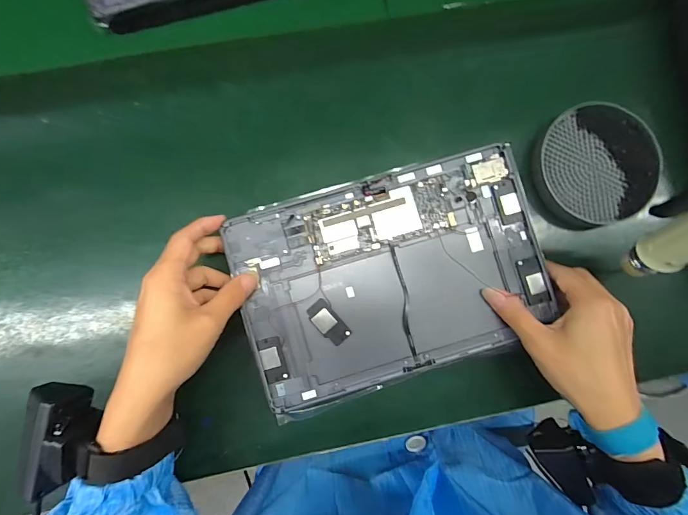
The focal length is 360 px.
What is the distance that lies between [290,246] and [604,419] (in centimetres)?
27.1

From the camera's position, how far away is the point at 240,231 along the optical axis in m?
0.31

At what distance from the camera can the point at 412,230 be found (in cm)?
31.2

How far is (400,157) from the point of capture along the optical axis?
0.36 meters

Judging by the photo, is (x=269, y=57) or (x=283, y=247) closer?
(x=283, y=247)

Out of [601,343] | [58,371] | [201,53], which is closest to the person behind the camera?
[601,343]

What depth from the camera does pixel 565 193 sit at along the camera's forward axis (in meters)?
0.35

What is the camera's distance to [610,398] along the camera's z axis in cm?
26.1

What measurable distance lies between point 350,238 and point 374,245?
2.2 centimetres

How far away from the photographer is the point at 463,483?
29.6 cm

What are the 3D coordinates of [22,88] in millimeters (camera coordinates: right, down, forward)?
(-289, -152, 327)

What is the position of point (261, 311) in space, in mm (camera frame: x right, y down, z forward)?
(-69, 46, 305)

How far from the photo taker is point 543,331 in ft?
0.93

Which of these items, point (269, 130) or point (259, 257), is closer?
point (259, 257)

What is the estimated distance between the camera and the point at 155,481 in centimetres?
25.1

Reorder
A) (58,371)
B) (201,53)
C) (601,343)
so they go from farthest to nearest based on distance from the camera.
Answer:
(201,53), (58,371), (601,343)

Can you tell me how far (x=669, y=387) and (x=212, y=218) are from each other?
136.9 centimetres

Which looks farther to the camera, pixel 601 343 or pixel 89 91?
pixel 89 91

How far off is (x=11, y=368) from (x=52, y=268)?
0.302 feet

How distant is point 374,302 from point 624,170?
0.28 metres

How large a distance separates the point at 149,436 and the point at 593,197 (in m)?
0.42

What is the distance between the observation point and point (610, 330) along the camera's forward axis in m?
0.27

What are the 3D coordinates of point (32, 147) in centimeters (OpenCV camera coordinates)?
(-28.4, -10.0, 33.1)
